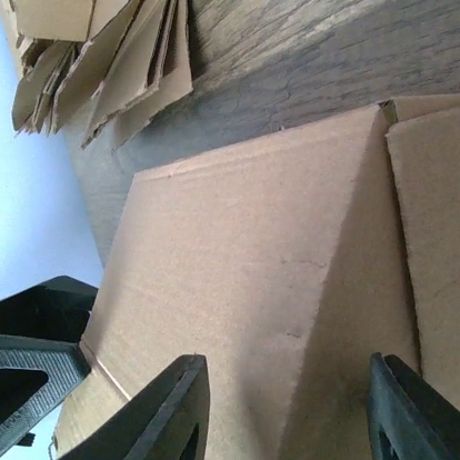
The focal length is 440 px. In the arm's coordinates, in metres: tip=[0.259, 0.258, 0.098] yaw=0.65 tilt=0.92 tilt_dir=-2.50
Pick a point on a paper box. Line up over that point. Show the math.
Paper box: at (291, 253)
Where the gripper would land: (288, 379)
Offset right in the picture ≈ -0.011 m
Offset up in the picture ≈ 0.023 m
Picture right, in the arm's axes = (cos(yaw), sin(yaw)) = (cos(0.65), sin(0.65)) = (0.796, 0.605)
Picture up, in the arm's axes = (-sin(yaw), cos(yaw)) = (-0.605, 0.796)
Move = offset right × picture right + offset up × picture up = -0.011 × (0.796, 0.605) + 0.023 × (-0.605, 0.796) = (-0.023, 0.012) m
Goal = tip + move = (0.259, 0.258) + (-0.023, 0.012) = (0.236, 0.270) m
Length of the move = √((-0.023)² + 0.012²) = 0.026 m
Already lined up (within 0.02 m)? 0.026 ≥ 0.02, so no
